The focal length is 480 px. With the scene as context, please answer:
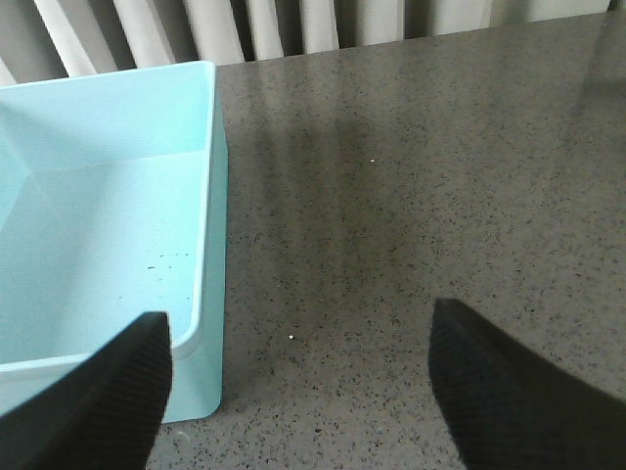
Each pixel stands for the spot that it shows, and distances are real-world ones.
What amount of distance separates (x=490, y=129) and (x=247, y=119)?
0.27 m

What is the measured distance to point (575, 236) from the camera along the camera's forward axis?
0.40 m

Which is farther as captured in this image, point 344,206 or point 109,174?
point 109,174

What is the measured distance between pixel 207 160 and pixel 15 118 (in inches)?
10.56

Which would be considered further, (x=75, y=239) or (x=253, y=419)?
(x=75, y=239)

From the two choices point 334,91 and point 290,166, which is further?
point 334,91

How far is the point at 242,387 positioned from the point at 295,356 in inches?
1.66

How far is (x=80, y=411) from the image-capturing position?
0.240 feet

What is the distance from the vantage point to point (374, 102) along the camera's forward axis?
1.882 ft

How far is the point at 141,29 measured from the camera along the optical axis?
63.2cm

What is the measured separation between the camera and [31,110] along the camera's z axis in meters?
0.48

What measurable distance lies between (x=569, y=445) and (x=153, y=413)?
0.252 feet

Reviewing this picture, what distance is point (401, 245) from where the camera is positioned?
41.2 cm

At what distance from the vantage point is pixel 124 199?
0.48 metres

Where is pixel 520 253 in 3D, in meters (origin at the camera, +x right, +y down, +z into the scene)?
(0.169, 0.033, 0.395)

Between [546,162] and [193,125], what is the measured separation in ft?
1.18

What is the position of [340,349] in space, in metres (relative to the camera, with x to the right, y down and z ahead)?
(0.020, 0.098, 0.346)

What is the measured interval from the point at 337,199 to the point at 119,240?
8.08 inches

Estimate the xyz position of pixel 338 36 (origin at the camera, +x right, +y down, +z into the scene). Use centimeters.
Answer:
(3.6, -25.1, 68.5)

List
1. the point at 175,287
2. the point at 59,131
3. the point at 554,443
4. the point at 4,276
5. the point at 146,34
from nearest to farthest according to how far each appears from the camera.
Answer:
the point at 554,443
the point at 175,287
the point at 4,276
the point at 59,131
the point at 146,34

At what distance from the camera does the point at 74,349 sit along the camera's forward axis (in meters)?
0.36

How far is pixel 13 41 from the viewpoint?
63.1 cm

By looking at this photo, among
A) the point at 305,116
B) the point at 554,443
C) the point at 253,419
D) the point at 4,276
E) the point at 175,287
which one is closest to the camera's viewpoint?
the point at 554,443
